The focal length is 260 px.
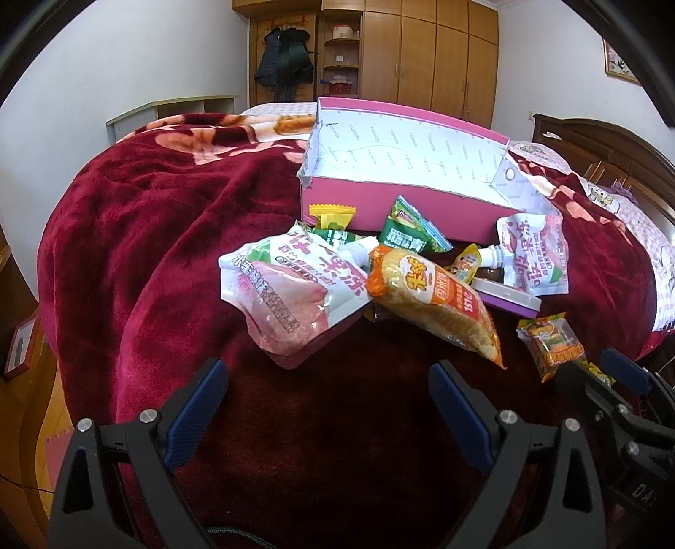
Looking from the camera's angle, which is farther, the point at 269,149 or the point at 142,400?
the point at 269,149

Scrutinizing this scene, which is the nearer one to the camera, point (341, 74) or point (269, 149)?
point (269, 149)

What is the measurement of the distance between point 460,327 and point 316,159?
10.38 inches

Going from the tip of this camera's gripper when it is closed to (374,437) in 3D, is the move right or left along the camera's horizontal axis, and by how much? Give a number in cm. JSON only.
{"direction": "right", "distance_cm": 2.3}

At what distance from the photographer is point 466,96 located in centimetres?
200.6

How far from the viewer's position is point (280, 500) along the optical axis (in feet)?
0.278

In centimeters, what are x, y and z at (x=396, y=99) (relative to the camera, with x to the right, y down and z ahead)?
(77.8, -207.0, 220.3)

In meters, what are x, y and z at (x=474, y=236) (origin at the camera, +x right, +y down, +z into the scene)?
(0.139, -0.049, 0.209)

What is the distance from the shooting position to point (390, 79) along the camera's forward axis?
80.81 inches

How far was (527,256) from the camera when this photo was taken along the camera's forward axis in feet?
0.534

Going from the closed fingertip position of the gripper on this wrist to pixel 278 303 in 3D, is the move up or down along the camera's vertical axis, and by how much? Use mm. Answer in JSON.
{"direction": "up", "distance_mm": 28}

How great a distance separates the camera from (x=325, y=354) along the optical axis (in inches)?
5.35

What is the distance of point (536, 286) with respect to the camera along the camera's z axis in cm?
16.1

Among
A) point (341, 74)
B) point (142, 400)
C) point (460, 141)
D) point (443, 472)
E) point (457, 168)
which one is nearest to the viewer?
point (443, 472)

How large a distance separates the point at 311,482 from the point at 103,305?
0.733 ft

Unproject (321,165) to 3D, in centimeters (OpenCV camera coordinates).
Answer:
(-0.5, -16.0, 30.9)

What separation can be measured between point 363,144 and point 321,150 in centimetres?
5.6

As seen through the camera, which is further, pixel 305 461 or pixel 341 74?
pixel 341 74

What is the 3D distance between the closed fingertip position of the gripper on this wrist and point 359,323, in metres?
0.033

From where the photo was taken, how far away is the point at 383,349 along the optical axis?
0.455 ft

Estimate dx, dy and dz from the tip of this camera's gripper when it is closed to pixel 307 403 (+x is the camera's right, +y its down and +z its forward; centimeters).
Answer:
(-0.9, 2.1, -1.4)

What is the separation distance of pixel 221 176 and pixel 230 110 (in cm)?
216.5

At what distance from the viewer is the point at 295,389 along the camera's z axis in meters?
0.122

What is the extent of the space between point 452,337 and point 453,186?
0.250 m

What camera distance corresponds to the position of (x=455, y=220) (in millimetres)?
197

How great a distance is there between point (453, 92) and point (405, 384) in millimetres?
3262

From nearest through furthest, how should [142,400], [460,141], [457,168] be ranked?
1. [142,400]
2. [460,141]
3. [457,168]
